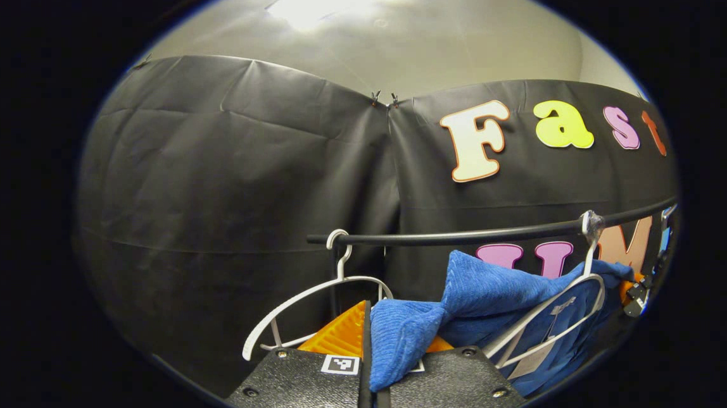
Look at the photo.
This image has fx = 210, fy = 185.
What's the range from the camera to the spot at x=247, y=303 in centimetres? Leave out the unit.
34.1
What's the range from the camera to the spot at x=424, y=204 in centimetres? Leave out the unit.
71.4
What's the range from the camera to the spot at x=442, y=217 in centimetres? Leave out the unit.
65.6
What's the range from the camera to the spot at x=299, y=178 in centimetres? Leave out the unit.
51.7
